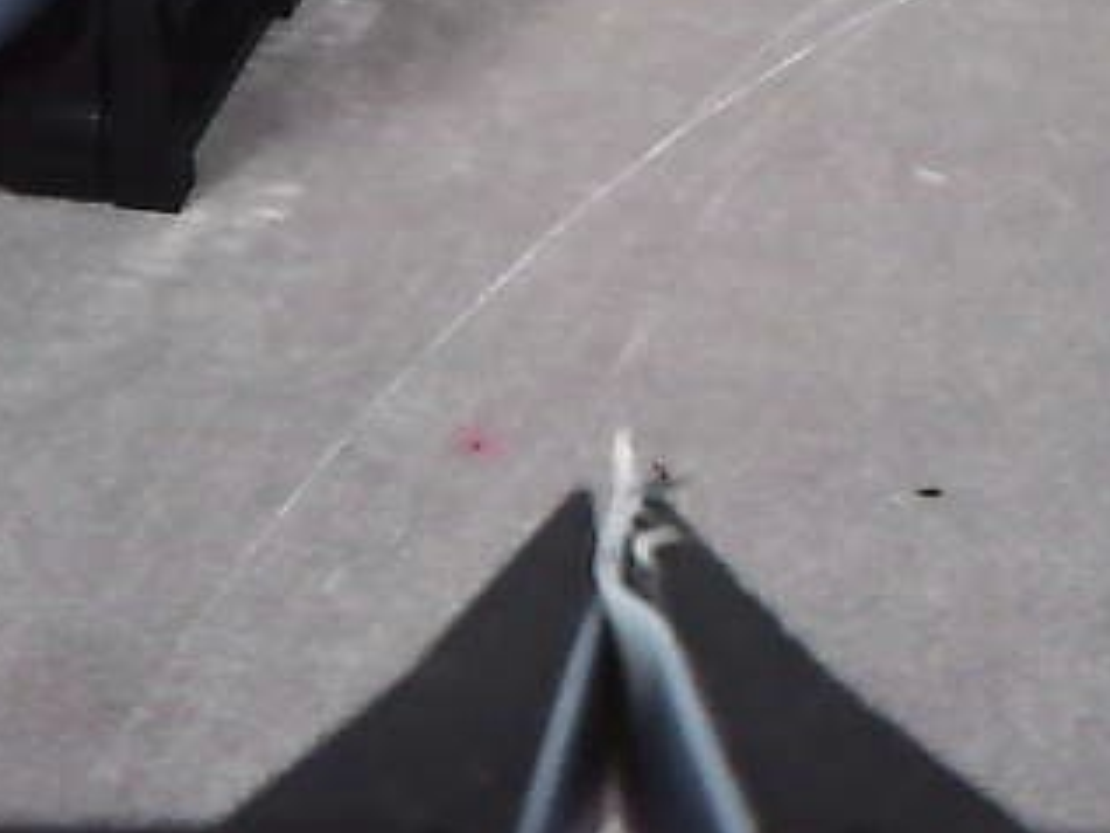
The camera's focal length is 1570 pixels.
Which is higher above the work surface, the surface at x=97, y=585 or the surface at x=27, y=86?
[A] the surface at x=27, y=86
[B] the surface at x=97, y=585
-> [A] the surface at x=27, y=86
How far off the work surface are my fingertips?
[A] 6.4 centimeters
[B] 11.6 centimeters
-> [B] 11.6 centimeters
